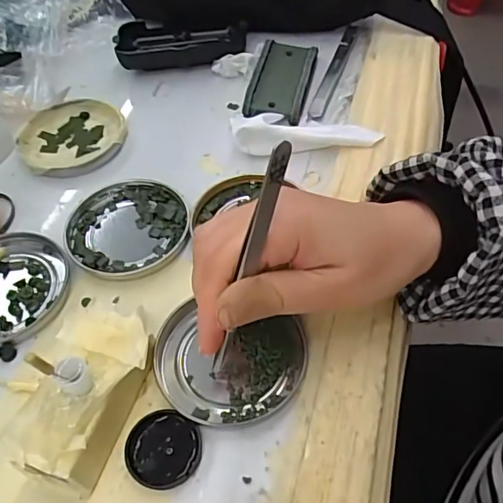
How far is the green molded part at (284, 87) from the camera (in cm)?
40.7
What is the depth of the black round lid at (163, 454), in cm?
24.4
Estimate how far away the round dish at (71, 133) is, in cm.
39.1
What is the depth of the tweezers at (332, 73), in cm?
42.7
